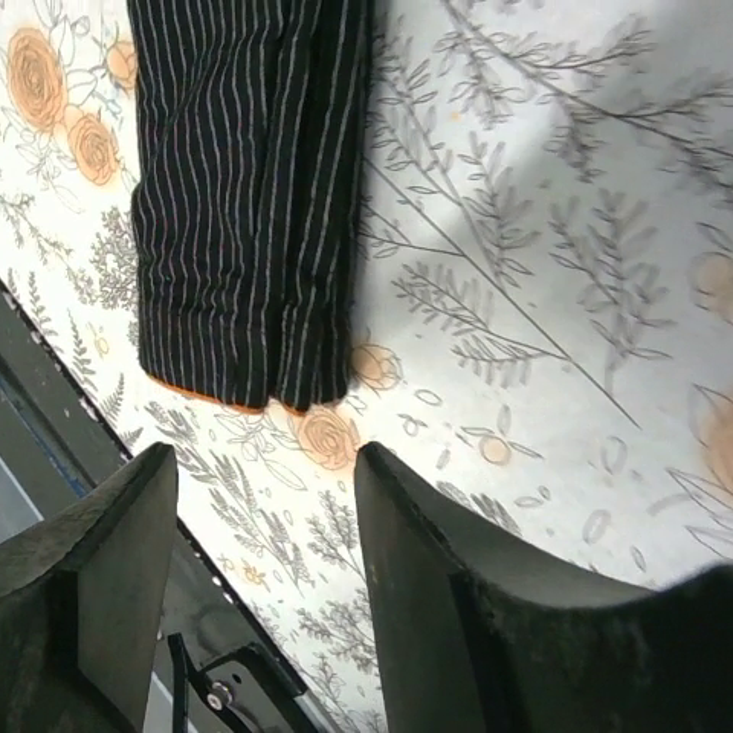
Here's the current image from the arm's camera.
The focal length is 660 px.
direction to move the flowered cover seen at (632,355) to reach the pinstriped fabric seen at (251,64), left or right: left
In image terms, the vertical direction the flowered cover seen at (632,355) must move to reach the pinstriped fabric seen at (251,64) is up.
